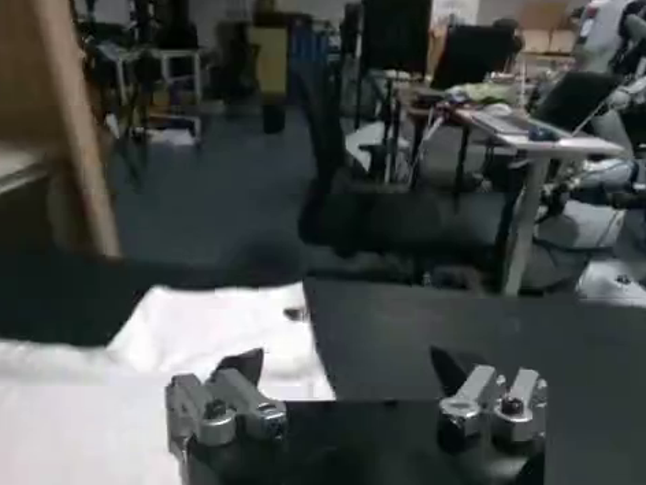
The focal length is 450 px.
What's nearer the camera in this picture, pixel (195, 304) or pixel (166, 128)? pixel (195, 304)
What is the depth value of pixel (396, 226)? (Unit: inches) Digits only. 62.8
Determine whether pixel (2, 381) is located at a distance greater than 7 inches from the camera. Yes.
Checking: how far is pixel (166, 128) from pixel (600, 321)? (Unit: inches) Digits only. 187.4
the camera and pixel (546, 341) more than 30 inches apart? No.
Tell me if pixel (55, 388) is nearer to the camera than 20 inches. Yes.
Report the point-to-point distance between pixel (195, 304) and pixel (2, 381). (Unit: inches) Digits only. 7.5
